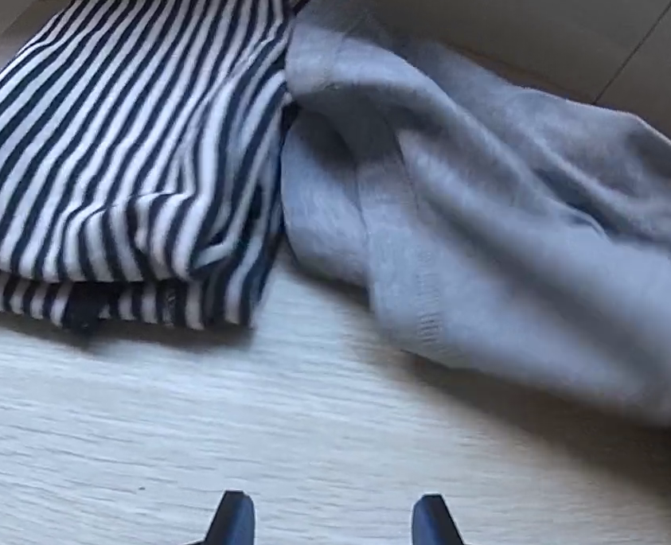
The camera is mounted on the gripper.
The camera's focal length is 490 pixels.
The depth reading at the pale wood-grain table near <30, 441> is 136 millimeters.
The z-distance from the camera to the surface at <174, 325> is 160 millimeters.
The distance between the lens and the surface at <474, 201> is 166 millimeters.
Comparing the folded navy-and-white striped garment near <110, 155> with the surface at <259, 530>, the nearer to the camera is the surface at <259, 530>.
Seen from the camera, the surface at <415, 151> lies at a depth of 175 millimeters.
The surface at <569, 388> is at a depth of 151 millimeters.
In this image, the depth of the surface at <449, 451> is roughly 160 millimeters.
